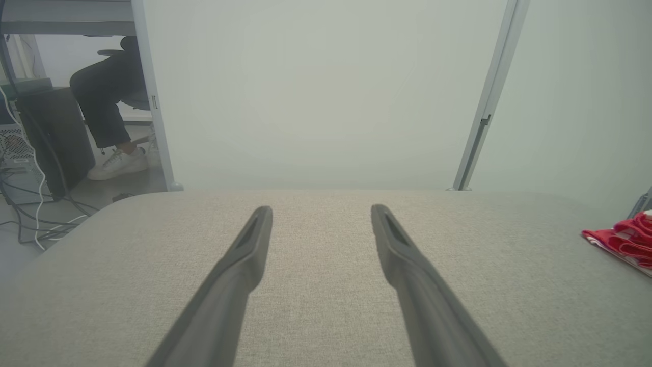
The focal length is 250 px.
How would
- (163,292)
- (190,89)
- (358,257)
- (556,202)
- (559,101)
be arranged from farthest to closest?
(559,101)
(190,89)
(556,202)
(358,257)
(163,292)

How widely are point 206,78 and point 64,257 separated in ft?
1.82

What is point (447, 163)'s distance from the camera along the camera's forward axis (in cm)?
90.0

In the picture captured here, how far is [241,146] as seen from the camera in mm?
788

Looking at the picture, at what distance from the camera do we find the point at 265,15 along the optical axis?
0.64 m

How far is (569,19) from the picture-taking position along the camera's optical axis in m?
0.72

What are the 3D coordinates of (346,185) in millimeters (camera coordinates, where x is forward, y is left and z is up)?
(893, -69, 33)

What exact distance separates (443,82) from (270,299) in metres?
0.80

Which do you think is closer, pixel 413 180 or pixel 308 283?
pixel 308 283

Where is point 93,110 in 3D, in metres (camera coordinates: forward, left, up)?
(1.202, 1.178, 0.423)

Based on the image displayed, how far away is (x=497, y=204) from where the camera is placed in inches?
20.39

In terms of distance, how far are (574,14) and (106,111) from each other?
6.484ft

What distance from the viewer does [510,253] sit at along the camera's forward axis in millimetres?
358

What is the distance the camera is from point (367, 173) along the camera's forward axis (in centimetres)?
88.0

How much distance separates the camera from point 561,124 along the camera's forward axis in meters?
0.88

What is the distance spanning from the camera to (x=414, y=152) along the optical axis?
86.5cm

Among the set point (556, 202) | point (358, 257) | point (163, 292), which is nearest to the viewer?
point (163, 292)

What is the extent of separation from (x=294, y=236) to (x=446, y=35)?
742mm

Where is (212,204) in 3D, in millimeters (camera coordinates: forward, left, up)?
(447, 207, -17)

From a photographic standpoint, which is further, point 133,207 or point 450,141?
point 450,141

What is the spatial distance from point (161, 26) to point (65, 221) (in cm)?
95.4

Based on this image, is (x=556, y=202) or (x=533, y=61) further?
(x=533, y=61)

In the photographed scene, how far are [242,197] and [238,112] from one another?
1.225ft
